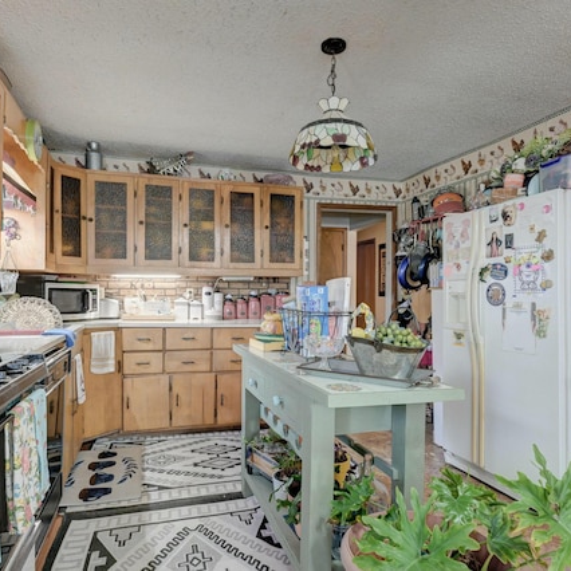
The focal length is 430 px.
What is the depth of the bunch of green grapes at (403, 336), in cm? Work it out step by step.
Endpoints: (374, 330), (426, 342)
Physical size: about 17.4 cm
Size in pixels = sqrt((426 - 374)^2 + (342 - 330)^2) = 53 px
Distance from the camera = focal length * physical size / size in pixels = 430 * 17.4 / 53 = 141.2 cm
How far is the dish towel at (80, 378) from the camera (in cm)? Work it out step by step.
Endpoints: (77, 353), (82, 404)
Physical size: about 33.0 cm
Size in pixels = sqrt((82 - 77)^2 + (404 - 353)^2) = 51 px
Distance from the camera = focal length * physical size / size in pixels = 430 * 33.0 / 51 = 278.2 cm
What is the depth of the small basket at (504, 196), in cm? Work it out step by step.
Endpoints: (490, 195), (519, 195)
Physical size: about 18.1 cm
Size in pixels = 519 - 490 = 29 px
Distance from the camera = focal length * physical size / size in pixels = 430 * 18.1 / 29 = 268.4 cm
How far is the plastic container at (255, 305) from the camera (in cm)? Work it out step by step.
Endpoints: (254, 290), (254, 320)
Physical size: about 29.1 cm
Size in pixels = 320 - 290 = 30 px
Distance from the camera = focal length * physical size / size in pixels = 430 * 29.1 / 30 = 417.1 cm
